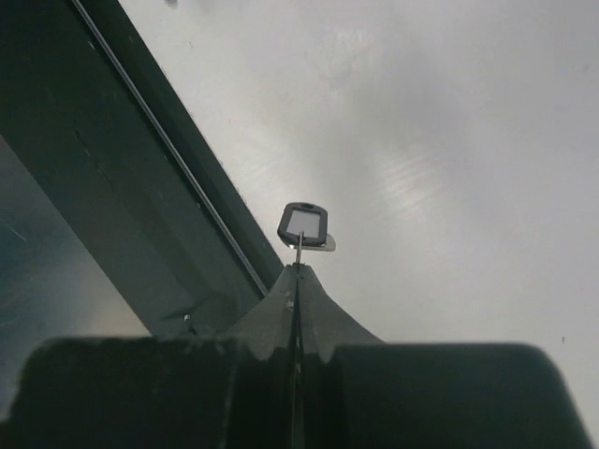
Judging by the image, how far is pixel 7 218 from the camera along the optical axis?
1.170ft

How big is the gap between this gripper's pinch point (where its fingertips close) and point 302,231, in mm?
19

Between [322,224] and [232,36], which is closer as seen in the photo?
[322,224]

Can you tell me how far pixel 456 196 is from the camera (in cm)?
27.8

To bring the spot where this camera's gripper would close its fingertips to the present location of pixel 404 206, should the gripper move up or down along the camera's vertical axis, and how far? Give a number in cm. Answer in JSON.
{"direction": "up", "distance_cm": 3.6}

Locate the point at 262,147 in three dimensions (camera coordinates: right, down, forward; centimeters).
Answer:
(-3.0, -6.6, 29.2)

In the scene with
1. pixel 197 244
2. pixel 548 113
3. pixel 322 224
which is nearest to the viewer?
pixel 322 224

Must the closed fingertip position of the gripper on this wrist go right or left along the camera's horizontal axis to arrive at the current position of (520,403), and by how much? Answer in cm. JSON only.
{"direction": "right", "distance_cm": 2.0}

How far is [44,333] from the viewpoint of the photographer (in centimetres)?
40.2

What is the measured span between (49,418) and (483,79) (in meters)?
0.289

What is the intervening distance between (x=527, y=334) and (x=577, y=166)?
143 millimetres

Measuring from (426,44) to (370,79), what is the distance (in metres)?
0.043

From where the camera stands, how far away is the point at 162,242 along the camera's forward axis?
1.092ft

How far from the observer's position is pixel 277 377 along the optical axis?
0.047 m

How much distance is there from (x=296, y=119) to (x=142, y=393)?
0.880ft

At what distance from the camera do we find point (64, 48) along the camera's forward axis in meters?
0.289

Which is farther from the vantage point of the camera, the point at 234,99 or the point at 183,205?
the point at 183,205

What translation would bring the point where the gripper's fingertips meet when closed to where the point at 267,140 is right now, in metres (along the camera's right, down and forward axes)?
(-0.025, -0.088, 0.140)

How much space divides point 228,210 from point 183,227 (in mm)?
46

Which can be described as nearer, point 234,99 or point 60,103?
point 234,99

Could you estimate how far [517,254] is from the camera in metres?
0.285

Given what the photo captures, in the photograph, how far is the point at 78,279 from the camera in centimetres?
36.8

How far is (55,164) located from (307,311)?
0.329 m

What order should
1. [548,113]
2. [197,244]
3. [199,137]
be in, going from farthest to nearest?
[197,244]
[199,137]
[548,113]

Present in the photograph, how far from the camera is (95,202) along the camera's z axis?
330 millimetres

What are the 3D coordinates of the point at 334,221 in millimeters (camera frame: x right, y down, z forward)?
(28, -7, 302)

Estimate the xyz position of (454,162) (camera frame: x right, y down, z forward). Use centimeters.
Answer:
(11.4, -5.0, 27.0)
